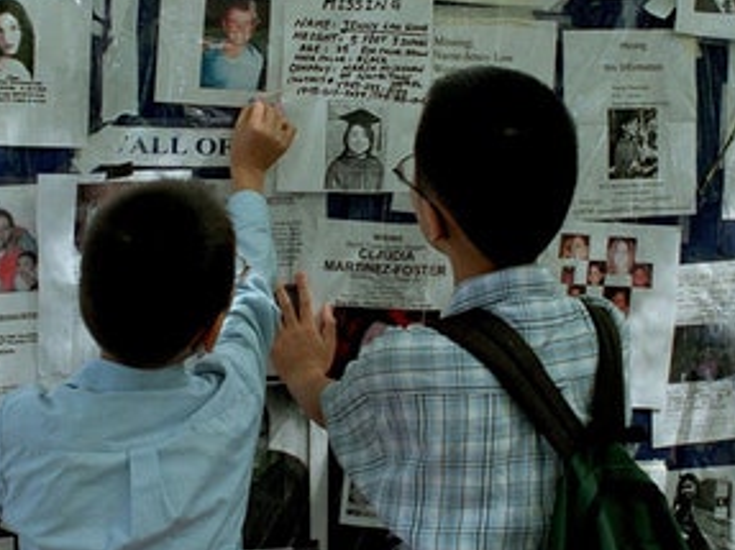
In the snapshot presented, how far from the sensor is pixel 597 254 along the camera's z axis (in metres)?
1.94

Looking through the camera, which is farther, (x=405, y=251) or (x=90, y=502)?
(x=405, y=251)

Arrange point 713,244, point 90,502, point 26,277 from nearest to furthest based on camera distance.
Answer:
point 90,502 < point 26,277 < point 713,244

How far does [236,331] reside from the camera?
1514 millimetres

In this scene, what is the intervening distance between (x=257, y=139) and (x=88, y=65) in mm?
234

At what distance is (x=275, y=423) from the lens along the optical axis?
1820mm

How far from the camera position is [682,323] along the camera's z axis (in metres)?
2.00

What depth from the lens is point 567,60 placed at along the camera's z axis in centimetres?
190

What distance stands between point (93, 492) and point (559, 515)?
473mm

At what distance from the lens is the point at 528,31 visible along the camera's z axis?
1.88m

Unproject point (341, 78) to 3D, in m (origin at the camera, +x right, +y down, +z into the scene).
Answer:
(-0.03, -0.26, 1.78)

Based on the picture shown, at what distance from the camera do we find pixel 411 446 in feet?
4.65

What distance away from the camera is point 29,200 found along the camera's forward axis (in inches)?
65.8

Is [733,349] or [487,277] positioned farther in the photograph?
[733,349]

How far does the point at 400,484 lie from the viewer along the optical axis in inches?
56.6

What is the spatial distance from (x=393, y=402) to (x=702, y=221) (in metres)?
0.78

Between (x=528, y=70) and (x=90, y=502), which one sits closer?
(x=90, y=502)

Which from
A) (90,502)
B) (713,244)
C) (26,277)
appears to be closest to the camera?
(90,502)

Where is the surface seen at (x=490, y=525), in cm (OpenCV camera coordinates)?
(13, 26, 139)

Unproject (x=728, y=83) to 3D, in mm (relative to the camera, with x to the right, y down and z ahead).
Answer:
(532, -284, 1992)

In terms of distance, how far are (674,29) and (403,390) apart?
82cm

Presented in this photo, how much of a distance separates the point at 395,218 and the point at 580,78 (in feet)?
1.12

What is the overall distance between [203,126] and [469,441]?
60 cm
